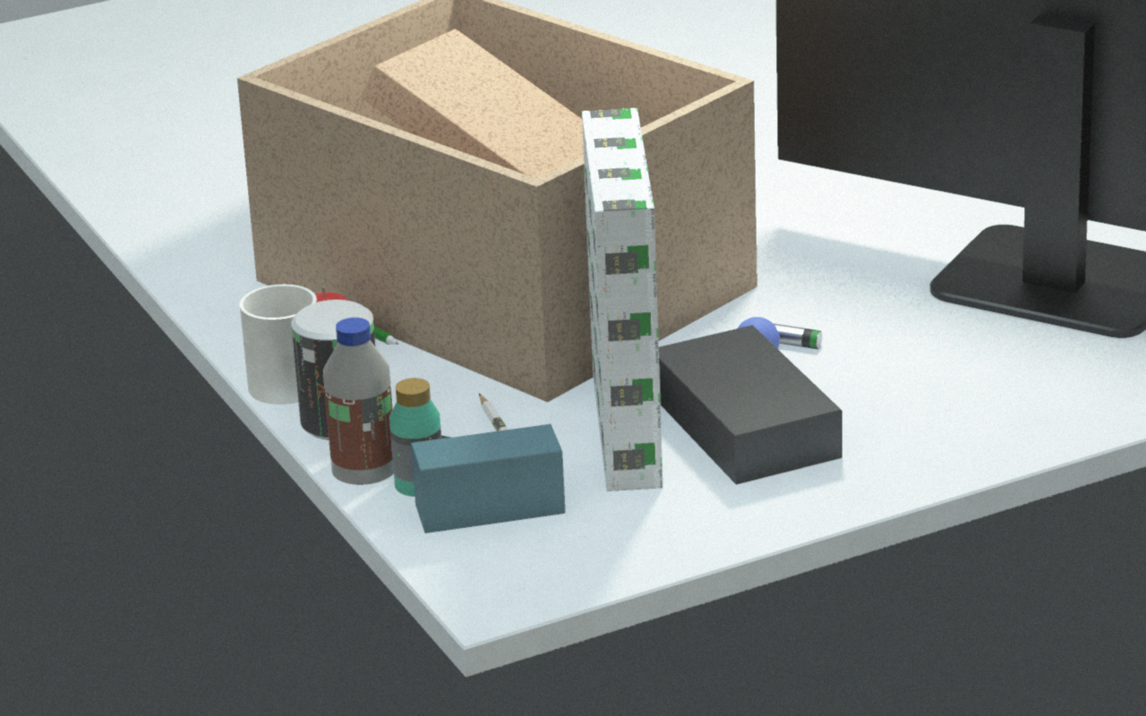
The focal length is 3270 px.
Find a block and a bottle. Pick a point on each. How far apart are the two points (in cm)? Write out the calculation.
Block: pixel (488, 478), depth ≈ 280.4 cm
Bottle: pixel (411, 428), depth ≈ 284.1 cm
Gap in the image plane ≈ 8.0 cm
Depth gap = 284.1 − 280.4 = 3.7 cm
Straight-line distance = √(gap in the image plane² + depth gap²) = √(8.0² + 3.7²) = 8.8 cm
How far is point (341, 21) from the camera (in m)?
3.858
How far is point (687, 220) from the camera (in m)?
3.089
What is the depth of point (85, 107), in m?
3.662
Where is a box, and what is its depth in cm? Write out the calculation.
Position in the image: (623, 299)
Edges: (615, 109), (632, 489)
Size in the image = √((632 − 615)² + (489 − 109)²) = 380 px
True size ≈ 34.0 cm
Distance from the camera = focal length × true size / size in the image = 3270 × 34.0 / 380 = 292.6 cm
